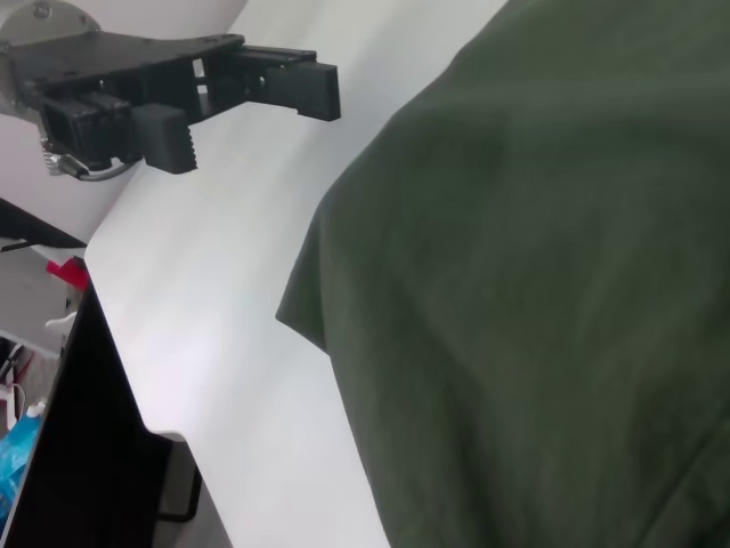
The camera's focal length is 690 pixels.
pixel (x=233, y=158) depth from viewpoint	23.7 in.
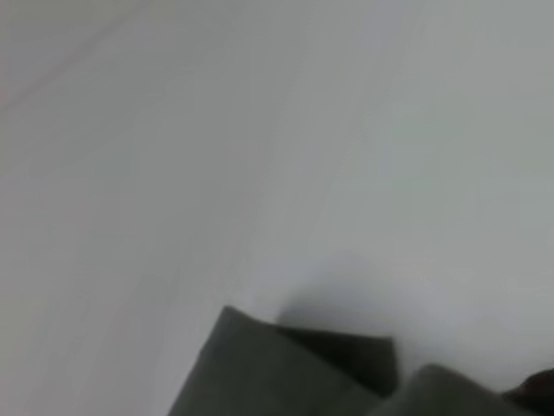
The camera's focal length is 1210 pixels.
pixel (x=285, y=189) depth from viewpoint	16.7 in.
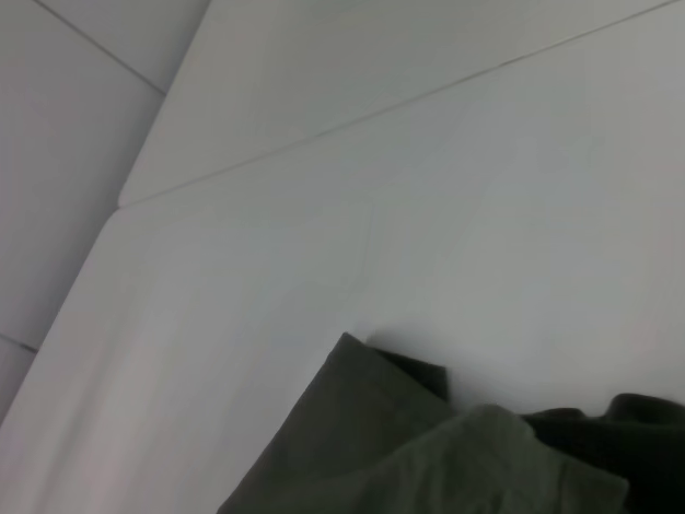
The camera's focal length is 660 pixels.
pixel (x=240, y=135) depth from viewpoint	26.6 in.
